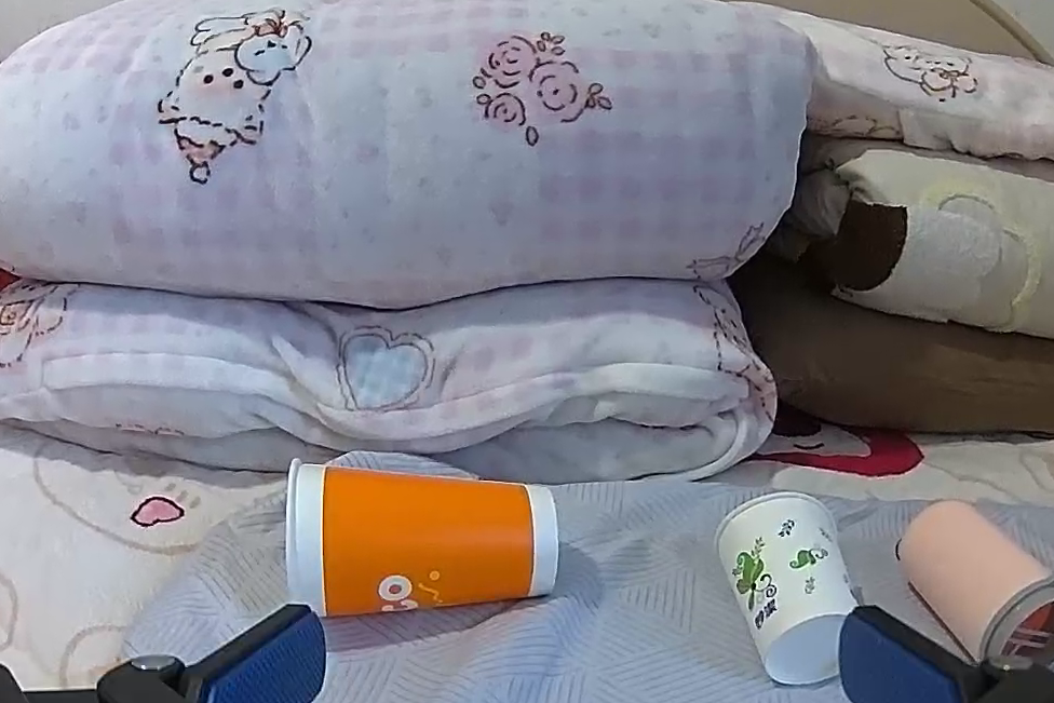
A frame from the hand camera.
Width of the orange paper cup located at <375, 540> please. [cm] -> 7.0
What's your best estimate of how long the orange paper cup located at <375, 540> is in cm? -> 13.8
